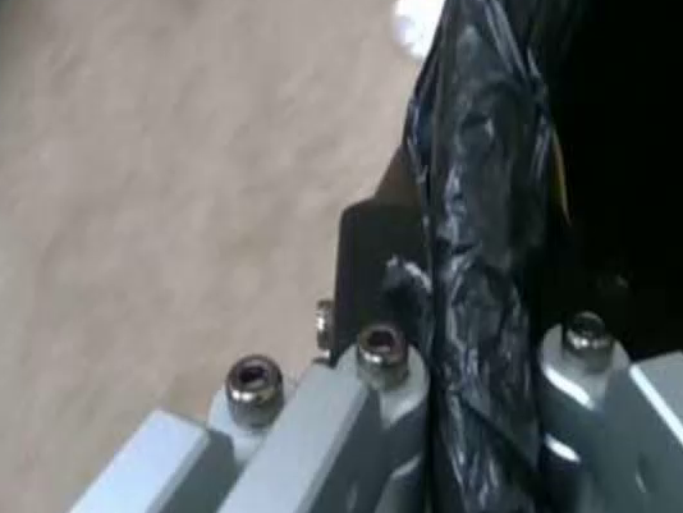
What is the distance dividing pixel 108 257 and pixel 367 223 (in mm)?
434

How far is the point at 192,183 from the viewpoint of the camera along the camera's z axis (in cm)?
51.8

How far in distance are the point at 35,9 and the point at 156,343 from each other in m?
0.346

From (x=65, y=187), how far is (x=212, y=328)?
185mm

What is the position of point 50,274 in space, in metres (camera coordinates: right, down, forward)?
(-0.236, 0.010, 0.514)

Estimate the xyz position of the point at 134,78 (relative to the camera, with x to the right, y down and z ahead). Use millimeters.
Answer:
(-190, -124, 575)

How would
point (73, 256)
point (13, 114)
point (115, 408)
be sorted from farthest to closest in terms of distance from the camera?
point (13, 114)
point (73, 256)
point (115, 408)

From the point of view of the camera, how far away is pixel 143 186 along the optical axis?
0.527 metres

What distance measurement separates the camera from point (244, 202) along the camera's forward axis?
49.8cm

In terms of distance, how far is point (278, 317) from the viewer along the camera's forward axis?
1.496 feet

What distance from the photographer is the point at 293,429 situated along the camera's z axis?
83mm

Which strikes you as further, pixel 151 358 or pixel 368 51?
pixel 368 51

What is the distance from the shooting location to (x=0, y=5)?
2.151 feet

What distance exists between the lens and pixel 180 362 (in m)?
0.461

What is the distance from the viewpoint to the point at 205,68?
0.560 m

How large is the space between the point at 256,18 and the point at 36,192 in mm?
226

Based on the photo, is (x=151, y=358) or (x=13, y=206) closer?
(x=151, y=358)

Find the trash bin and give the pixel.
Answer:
[494, 157]
